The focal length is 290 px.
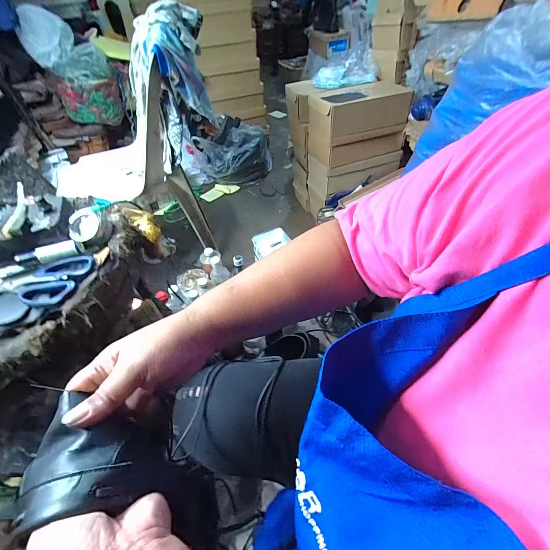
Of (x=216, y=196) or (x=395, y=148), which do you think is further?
(x=216, y=196)

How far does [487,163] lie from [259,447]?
366 mm

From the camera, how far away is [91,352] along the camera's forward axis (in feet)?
1.328

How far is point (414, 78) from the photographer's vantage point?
1039 mm

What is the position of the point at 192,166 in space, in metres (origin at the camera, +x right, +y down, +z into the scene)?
(-0.437, -0.572, 1.555)

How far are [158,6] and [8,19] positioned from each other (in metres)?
0.895

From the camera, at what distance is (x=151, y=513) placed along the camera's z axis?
0.670 feet

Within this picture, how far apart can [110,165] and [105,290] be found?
35.10 inches

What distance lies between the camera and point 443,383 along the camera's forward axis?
6.91 inches

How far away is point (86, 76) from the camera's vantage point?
4.302 ft

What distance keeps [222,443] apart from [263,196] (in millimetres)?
1317

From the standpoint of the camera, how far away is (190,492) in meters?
0.659

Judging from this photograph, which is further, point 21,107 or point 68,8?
point 68,8

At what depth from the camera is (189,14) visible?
72.4cm

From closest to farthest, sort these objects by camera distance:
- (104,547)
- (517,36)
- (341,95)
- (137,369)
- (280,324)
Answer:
(104,547), (137,369), (280,324), (517,36), (341,95)

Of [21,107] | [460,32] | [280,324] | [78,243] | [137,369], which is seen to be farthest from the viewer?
[21,107]

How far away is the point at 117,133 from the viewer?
5.493 feet

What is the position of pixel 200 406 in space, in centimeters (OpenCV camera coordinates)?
(-9.7, 17.2, 38.5)

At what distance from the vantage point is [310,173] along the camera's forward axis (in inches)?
45.10

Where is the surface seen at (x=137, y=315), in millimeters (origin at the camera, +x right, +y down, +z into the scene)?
(-292, 87, 626)

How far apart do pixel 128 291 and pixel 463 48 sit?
1003mm

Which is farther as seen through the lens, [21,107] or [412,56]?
[21,107]

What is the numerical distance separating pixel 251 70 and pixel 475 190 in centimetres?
178.4
